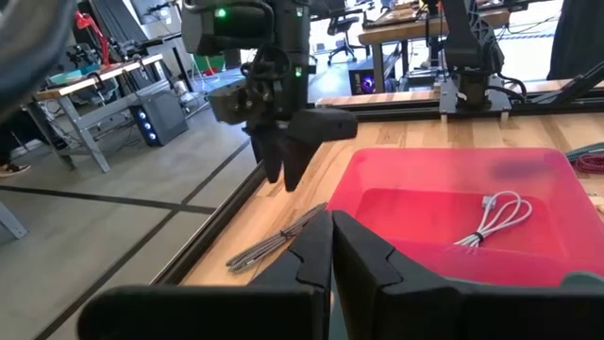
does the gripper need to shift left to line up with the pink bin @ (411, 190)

nope

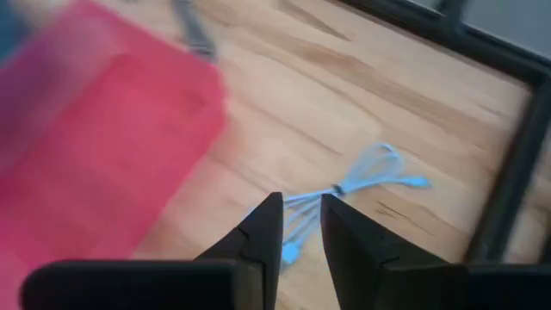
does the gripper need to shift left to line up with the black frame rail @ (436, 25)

nope

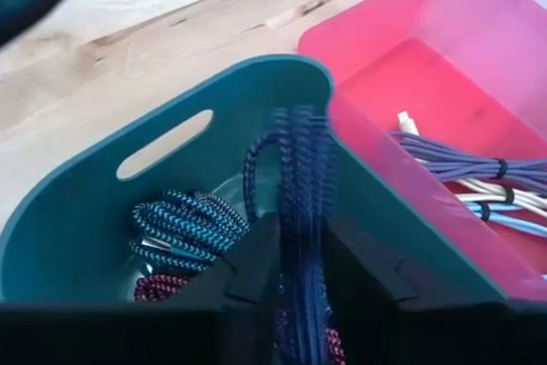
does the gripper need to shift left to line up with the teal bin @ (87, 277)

yep

